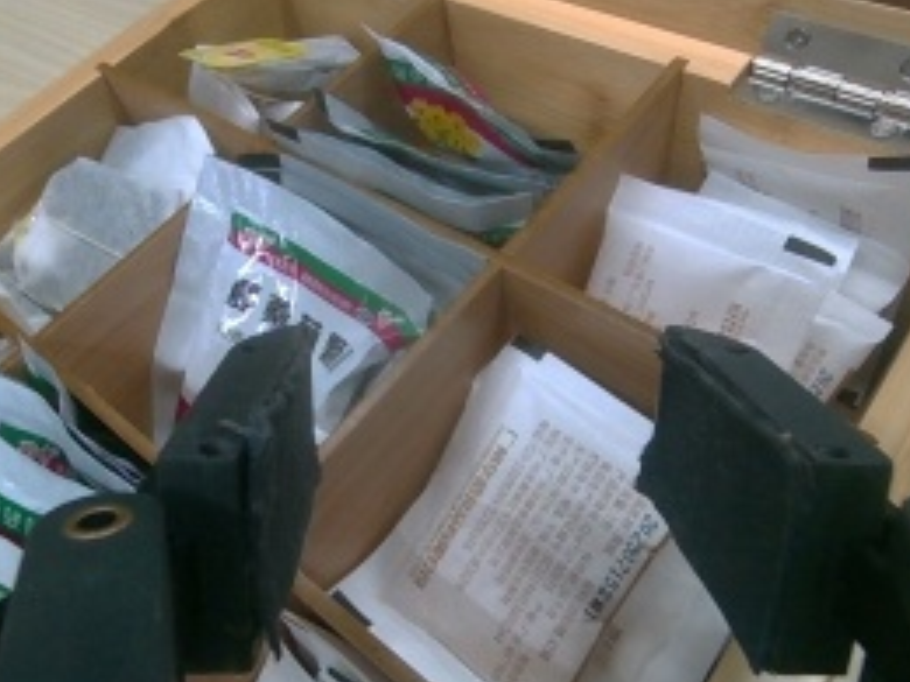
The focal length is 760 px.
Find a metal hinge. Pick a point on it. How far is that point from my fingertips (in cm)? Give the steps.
Where the fingertips would meet: pixel (475, 373), depth ≈ 11.2 cm
Metal hinge: pixel (852, 78), depth ≈ 16.1 cm
Ahead = object depth - fingertip depth = 16.1 - 11.2 = 4.9 cm
Right of the fingertips ≈ 8.4 cm
Down from the fingertips ≈ -6.0 cm
Total distance = sqrt(ahead^2 + right^2 + down^2) = sqrt(4.9^2 + 8.4^2 + (-6.0)^2) = 11.4 cm
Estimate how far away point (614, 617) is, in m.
0.14
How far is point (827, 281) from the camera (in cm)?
14.9
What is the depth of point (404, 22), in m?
0.20
